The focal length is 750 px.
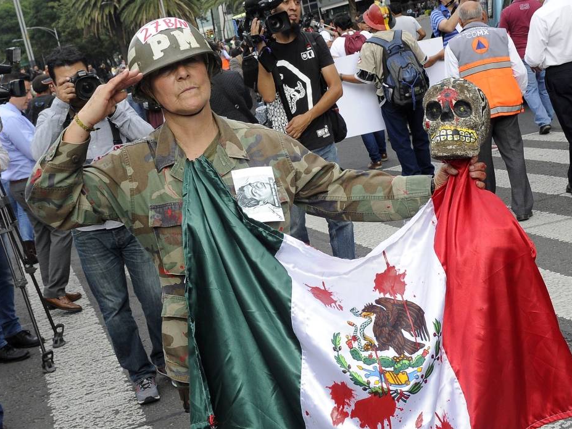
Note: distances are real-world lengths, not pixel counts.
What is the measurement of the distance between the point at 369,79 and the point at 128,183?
5925mm

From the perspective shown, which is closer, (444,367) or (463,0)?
(444,367)

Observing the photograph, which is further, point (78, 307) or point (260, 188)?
point (78, 307)

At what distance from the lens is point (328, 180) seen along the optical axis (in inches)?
121

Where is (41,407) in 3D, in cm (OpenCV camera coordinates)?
(-169, 133, 518)

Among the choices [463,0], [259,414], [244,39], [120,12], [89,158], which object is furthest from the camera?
[120,12]

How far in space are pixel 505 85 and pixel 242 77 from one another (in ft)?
8.05

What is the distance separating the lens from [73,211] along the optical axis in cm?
285

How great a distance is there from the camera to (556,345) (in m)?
2.78

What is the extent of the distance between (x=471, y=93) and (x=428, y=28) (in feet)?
55.8

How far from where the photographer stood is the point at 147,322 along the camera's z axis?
4941 mm

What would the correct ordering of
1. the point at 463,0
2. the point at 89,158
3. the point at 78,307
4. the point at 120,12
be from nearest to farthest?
the point at 89,158 → the point at 78,307 → the point at 463,0 → the point at 120,12

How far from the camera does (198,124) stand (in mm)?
2965

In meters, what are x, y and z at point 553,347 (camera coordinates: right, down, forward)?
(0.99, 0.49, 2.78)

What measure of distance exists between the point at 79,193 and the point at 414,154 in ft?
20.4

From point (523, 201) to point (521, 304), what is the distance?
4.59 meters

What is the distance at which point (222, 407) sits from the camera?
266 cm

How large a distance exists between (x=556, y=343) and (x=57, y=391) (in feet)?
12.5

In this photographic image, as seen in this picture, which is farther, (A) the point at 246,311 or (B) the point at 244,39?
(B) the point at 244,39

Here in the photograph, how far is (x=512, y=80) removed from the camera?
681 centimetres

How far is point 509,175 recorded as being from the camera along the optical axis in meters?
7.17

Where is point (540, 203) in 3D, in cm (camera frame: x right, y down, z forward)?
(258, -11, 761)

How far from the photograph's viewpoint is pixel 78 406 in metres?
5.03
